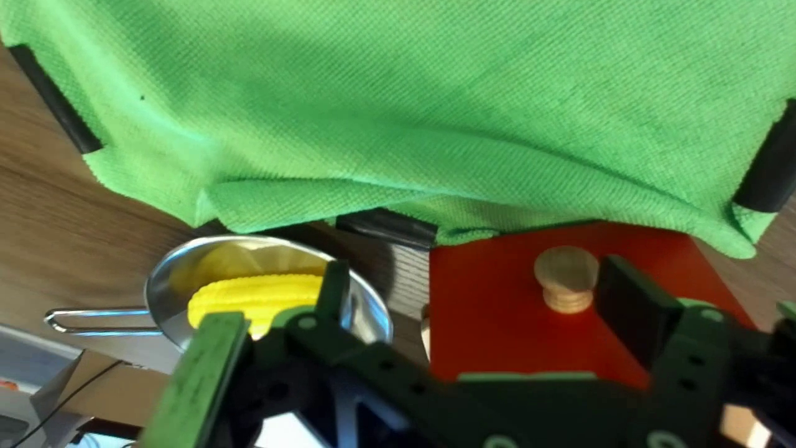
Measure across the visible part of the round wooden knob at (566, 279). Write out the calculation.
True size ≈ 2.9 cm
Edge pixels: (566, 246), (566, 314)
Size in pixels = 314 − 246 = 68 px
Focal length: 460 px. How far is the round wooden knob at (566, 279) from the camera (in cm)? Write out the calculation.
Distance from the camera = focal length × true size ÷ size in pixels = 460 × 2.9 ÷ 68 = 19.6 cm
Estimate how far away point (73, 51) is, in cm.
17.7
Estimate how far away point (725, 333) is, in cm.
10.5
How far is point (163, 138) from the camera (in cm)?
20.1
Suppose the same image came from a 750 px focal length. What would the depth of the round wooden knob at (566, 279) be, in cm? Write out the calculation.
Distance from the camera = focal length × true size ÷ size in pixels = 750 × 2.9 ÷ 68 = 32.0 cm
